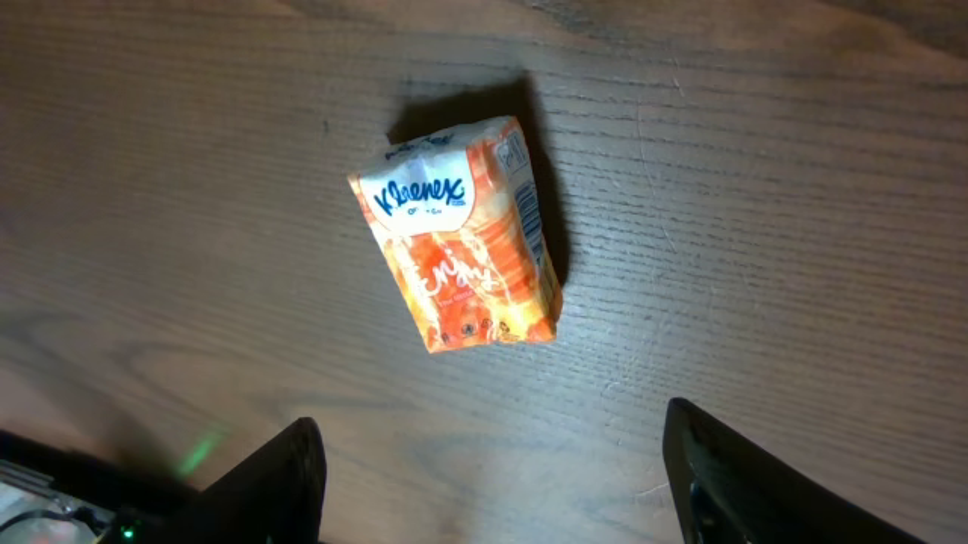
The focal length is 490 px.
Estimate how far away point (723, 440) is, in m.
0.074
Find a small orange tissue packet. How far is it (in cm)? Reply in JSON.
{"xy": [445, 191], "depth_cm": 14.2}
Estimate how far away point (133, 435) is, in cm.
38.0
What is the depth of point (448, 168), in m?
0.140
